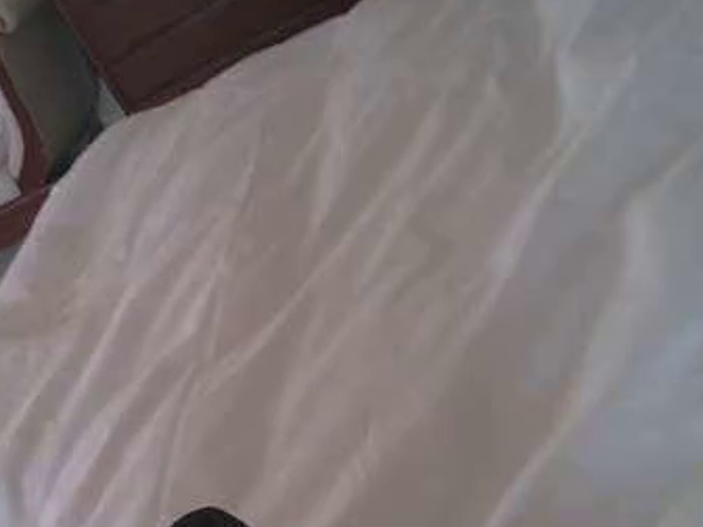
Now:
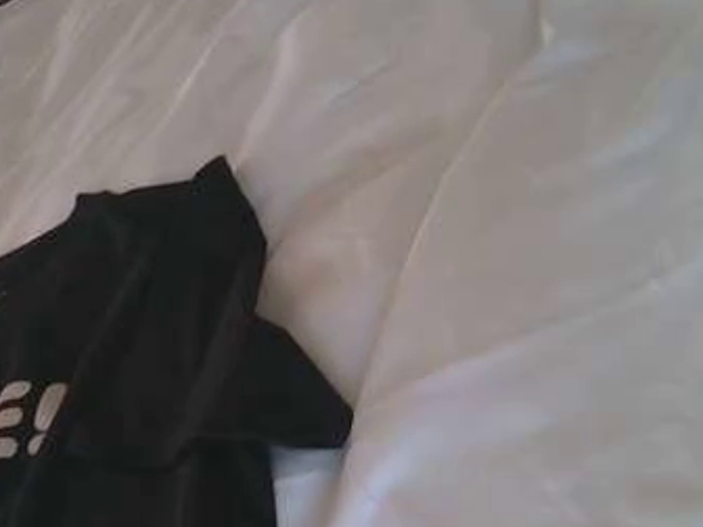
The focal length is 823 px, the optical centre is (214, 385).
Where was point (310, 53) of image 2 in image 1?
[673, 255]
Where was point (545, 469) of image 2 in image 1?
out of view
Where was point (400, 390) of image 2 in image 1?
out of view
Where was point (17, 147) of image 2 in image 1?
[294, 272]
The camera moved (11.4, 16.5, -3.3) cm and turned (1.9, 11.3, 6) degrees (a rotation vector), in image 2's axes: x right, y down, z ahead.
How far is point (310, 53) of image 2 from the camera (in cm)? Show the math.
In image 1: (673, 255)
Lens distortion: small
Without the rotation = (673, 255) rotated by (-1.9, -11.3, -6) degrees = (465, 257)
Disparity in y = 257 - 53 = 204 px
Pixels from centre = 257 - 385 = -128 px
Depth = (focal length * move down - pixels from centre * move ahead) / disparity = (823 * 16.5 - (-128) * (-3.3)) / 204 = (13579.5 - 422.4) / 204 = 13157.1 / 204 = 64.5 cm
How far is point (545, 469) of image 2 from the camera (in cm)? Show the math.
In image 1: out of view, so can't triangulate
Estimated depth ~ 30.4 cm
